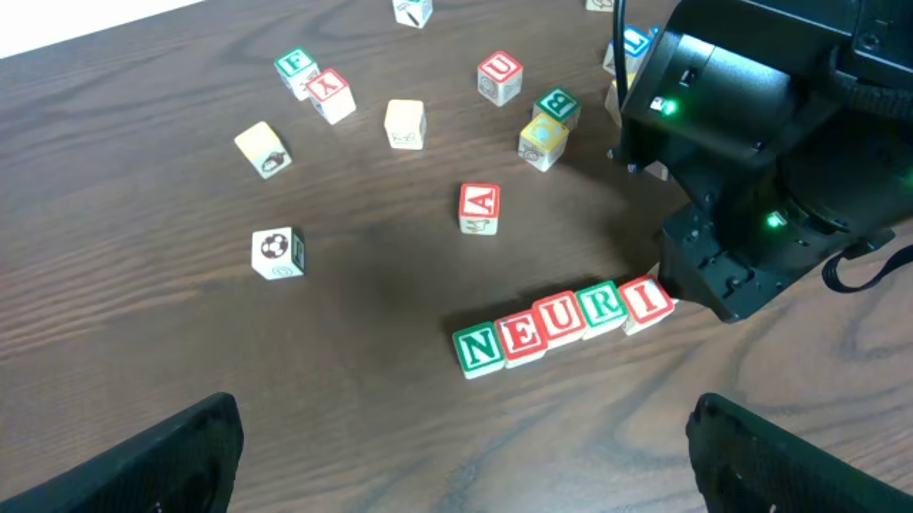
<question>Taking the cube at pixel (277, 250) as the reference point, is the green block at pixel (480, 351) to the right or to the left in the picture?</question>
<answer>right</answer>
<question>Using the green block at pixel (480, 351) as the origin, is the cube at pixel (277, 250) up or down along the image's vertical axis?</question>
<answer>up</answer>
<question>If the gripper fingers can only open to 0.7 inches, is the cube at pixel (277, 250) too wide to fit between them?</question>
<answer>yes</answer>
<question>So the gripper opens to 0.58 inches. Is the green block at pixel (480, 351) narrow enough for it?</question>
<answer>no</answer>
